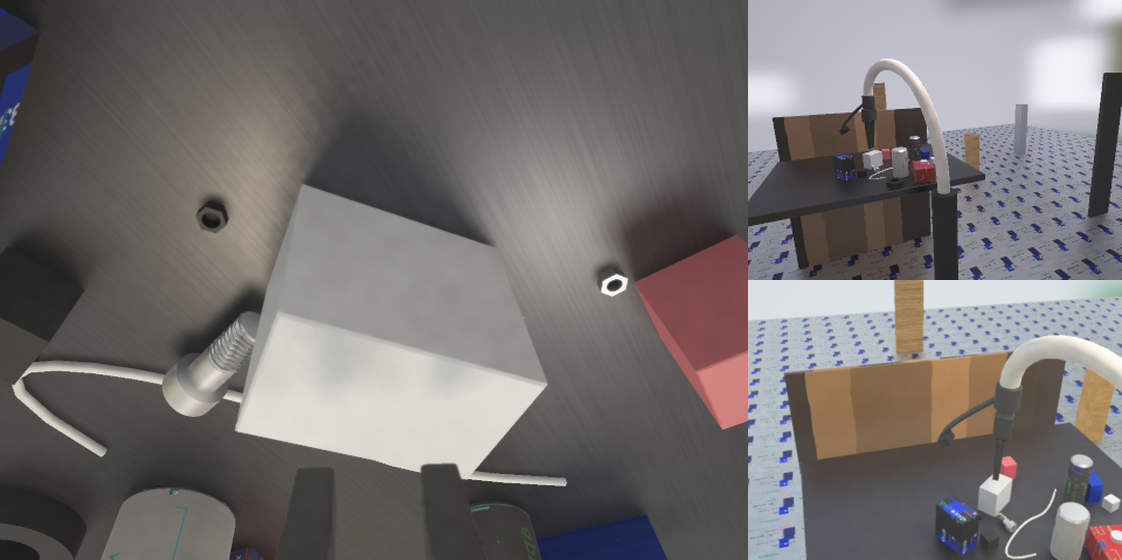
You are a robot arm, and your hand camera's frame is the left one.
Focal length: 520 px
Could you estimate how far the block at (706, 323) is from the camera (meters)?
0.185 meters from the camera.
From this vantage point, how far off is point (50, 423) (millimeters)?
Point (50, 423) sits about 255 millimeters away.
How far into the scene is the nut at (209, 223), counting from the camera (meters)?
0.192 meters, roughly.
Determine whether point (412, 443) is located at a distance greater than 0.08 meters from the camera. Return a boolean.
true
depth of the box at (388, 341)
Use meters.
The depth is 0.137 meters.
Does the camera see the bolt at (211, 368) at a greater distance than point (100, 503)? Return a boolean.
false
